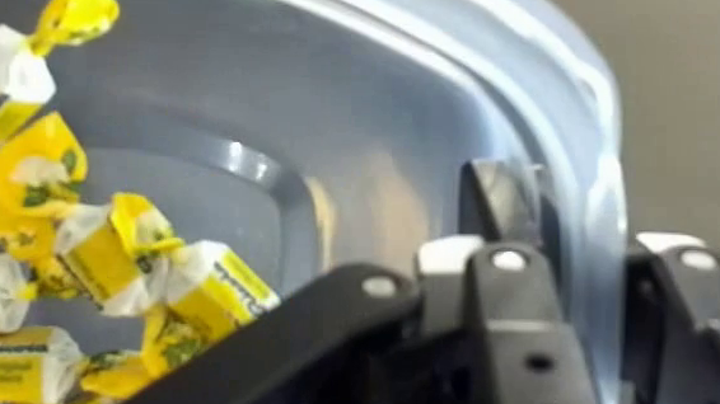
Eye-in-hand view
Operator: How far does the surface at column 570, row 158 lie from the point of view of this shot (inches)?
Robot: 6.0 in.
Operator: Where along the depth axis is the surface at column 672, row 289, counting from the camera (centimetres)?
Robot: 12.3 cm.
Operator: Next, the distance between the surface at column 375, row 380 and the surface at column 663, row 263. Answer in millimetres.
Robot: 43 mm.
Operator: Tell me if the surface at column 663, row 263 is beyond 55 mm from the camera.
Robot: Yes.
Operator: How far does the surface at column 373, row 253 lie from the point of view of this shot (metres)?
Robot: 0.209 m.
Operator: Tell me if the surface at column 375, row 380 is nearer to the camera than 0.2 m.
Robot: Yes.
